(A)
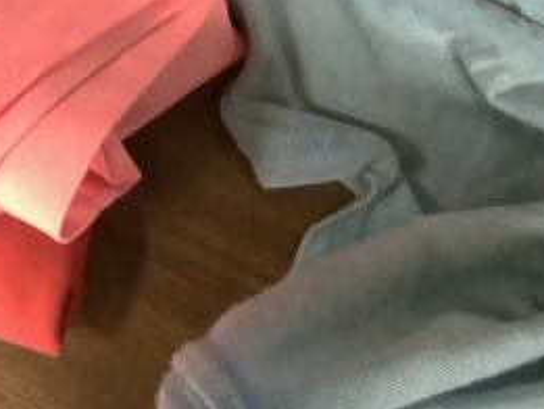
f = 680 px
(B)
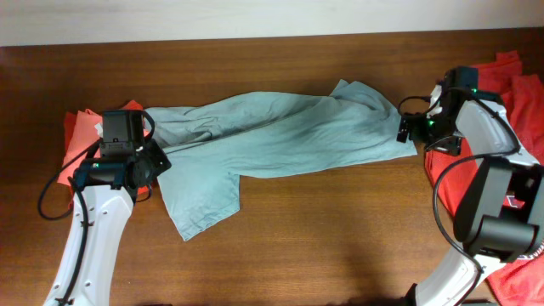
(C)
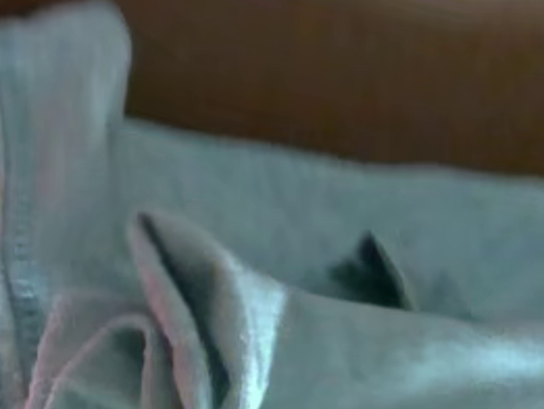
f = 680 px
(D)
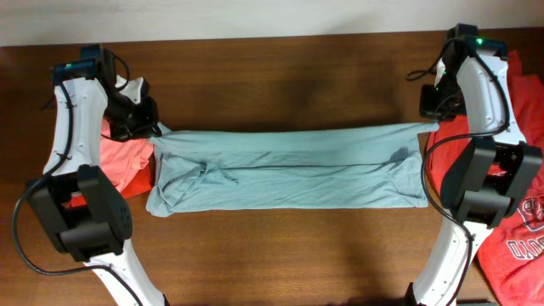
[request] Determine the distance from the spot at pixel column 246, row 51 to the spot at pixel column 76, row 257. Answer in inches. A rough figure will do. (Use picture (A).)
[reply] Approx. 4 inches
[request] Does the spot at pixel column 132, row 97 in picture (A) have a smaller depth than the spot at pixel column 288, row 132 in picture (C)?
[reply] Yes
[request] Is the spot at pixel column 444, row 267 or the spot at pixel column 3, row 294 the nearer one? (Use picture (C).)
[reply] The spot at pixel column 3, row 294
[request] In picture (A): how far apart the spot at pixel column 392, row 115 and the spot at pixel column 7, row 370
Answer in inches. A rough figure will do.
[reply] Approx. 7 inches
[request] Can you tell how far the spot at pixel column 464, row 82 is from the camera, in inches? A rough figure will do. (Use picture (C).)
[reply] Approx. 9 inches
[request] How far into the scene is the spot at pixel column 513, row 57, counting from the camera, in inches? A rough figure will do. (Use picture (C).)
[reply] Approx. 9 inches
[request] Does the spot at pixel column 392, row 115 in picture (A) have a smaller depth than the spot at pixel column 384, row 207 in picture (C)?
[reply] No
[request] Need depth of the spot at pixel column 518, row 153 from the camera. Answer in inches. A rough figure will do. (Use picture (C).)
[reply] Approx. 10 inches
